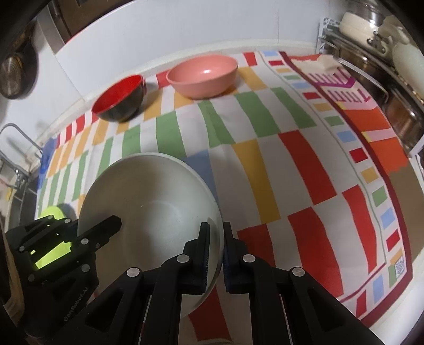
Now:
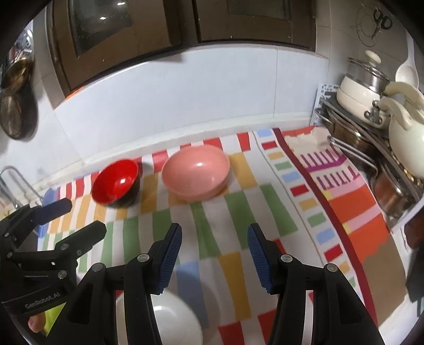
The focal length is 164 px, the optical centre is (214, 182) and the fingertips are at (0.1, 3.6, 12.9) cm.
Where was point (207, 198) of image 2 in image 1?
[215, 94]
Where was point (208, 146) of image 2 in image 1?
[214, 55]
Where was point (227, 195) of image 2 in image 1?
[237, 94]
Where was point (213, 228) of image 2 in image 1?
[224, 119]
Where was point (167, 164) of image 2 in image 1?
[172, 71]
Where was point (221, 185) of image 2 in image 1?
[230, 82]
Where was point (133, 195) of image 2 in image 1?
[136, 104]
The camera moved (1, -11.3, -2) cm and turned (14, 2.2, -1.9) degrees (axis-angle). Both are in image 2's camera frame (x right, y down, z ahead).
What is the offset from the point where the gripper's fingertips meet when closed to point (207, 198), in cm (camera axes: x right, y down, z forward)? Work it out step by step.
Same point in image 1: (215, 94)
Lens distortion: too large to triangulate
Depth ~ 28.3 cm
Right of the camera ~ -1.2 cm
Down from the camera ~ 2.6 cm
From the fingertips = (right, down, depth) - fingertips = (-1.2, 2.6, 28.3) - (0.1, 3.6, 12.9) = (-1.3, -1.0, 15.4) cm
Would closing now pinch that exact spot? no
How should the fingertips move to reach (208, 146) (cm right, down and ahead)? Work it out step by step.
Same point in image 1: (214, 55)
Lens distortion: too large to triangulate
Depth ~ 33.0 cm
Right of the camera ~ -1.2 cm
Down from the camera ~ -7.5 cm
From the fingertips = (right, down, depth) - fingertips = (-1.2, -7.5, 33.0) - (0.1, 3.6, 12.9) = (-1.3, -11.1, 20.1) cm
Would closing now pinch that exact spot? no
